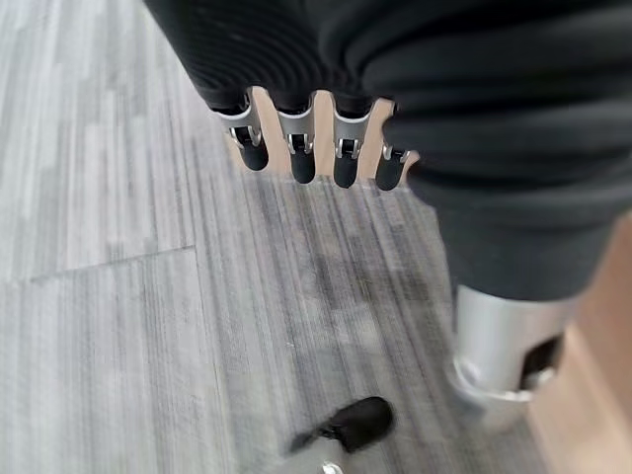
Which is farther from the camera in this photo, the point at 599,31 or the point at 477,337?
the point at 477,337

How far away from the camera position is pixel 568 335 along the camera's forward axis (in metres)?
0.511

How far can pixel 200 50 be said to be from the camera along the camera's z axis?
69 mm

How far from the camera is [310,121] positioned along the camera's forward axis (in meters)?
0.147

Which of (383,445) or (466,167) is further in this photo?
(383,445)

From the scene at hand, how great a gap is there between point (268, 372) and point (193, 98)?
0.652m

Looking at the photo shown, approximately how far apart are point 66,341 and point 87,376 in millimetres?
78

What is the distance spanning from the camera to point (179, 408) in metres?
0.515

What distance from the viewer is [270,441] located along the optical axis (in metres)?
0.500

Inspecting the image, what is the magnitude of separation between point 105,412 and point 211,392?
174mm

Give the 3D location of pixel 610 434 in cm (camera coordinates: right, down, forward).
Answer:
(43.8, 27.2, 46.0)

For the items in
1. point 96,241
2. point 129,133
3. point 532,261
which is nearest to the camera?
point 532,261

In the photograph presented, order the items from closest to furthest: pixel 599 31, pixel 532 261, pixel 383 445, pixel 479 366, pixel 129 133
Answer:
pixel 599 31, pixel 532 261, pixel 479 366, pixel 383 445, pixel 129 133

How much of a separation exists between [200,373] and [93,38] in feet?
3.007

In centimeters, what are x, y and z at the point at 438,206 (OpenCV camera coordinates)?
(2.5, -1.0, 6.6)

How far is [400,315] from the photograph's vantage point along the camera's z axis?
57.1 centimetres

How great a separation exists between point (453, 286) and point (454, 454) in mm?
549

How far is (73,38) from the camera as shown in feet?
2.656

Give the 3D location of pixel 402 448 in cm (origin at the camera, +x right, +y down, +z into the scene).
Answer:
(13.0, 31.4, 49.9)

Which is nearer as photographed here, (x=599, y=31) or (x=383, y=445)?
(x=599, y=31)

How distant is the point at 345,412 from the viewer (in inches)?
20.21

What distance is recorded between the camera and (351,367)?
21.23 inches

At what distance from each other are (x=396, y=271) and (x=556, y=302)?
0.540m
